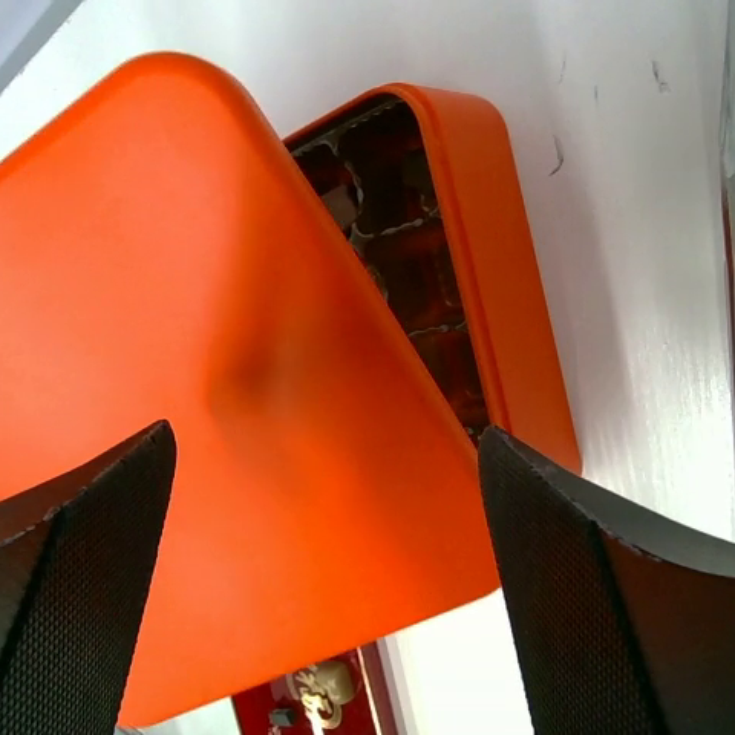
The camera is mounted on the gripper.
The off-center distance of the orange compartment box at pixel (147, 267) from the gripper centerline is four centimetres to the left.
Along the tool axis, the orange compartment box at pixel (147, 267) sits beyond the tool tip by three centimetres.
